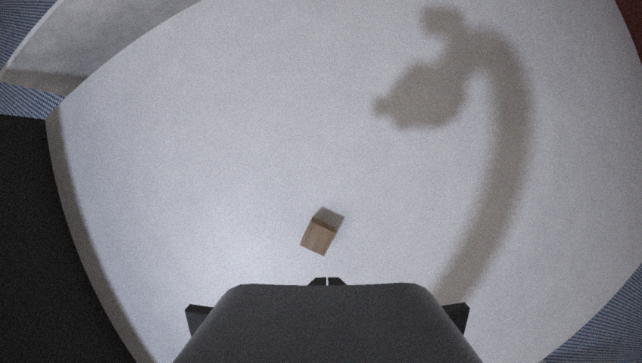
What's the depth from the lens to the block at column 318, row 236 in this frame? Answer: 34.7 cm
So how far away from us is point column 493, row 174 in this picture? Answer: 37.3 cm
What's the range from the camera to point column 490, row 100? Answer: 36.5 cm
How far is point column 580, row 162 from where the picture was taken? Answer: 36.8 cm
